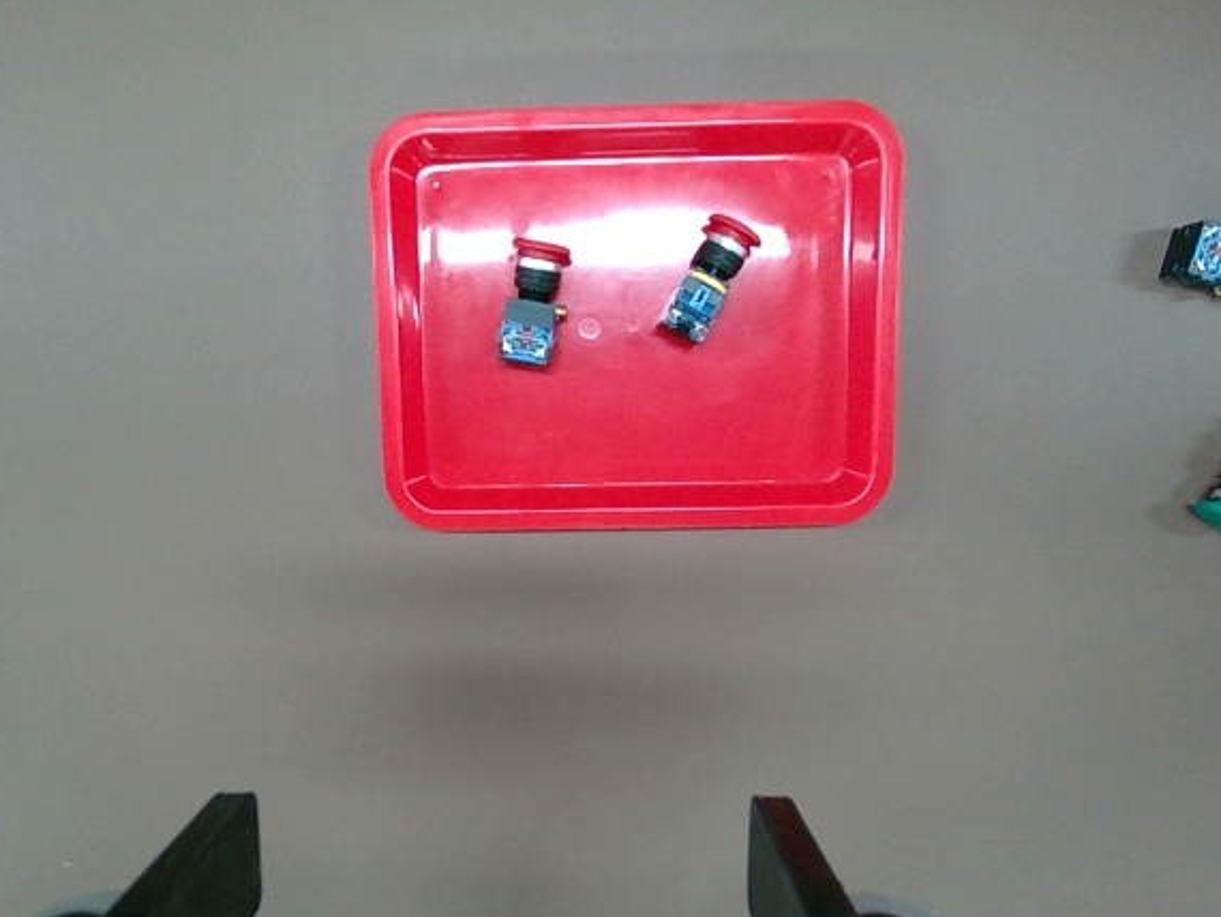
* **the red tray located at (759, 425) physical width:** 0.328 m
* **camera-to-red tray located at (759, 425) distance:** 0.560 m
